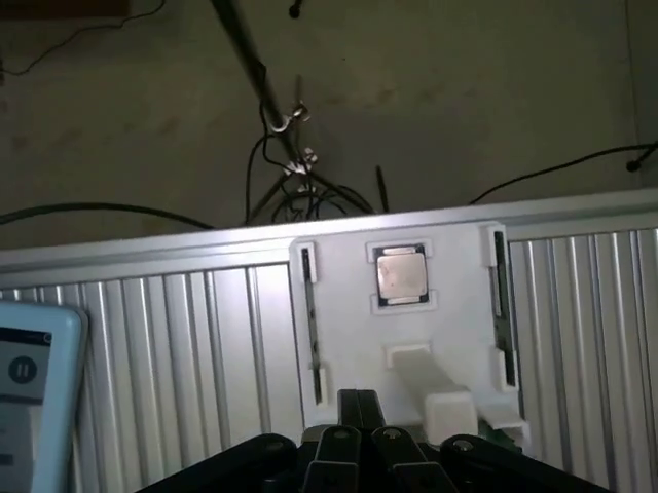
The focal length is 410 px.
Check whether the spot at pixel [176, 223] lies at a greater depth than the white holder seen at [350, 329]. Reply YES or NO.
YES
Tell me the distance from the viewpoint to the spot at pixel [313, 116].
124.9 centimetres
Next, the distance between the spot at pixel [313, 116] and the processor chip seen at [401, 275].
99.9 centimetres
what is distance of the ram seen at [501, 298] to the camera
35.4 centimetres
Distance of the spot at pixel [395, 238] from the lens?
37.0 centimetres
Any idea how far the white holder seen at [350, 329] is from the ram seen at [501, 298]?
13.6 centimetres
What is the distance between the camera and the processor chip seen at [401, 275]?
35.8 centimetres
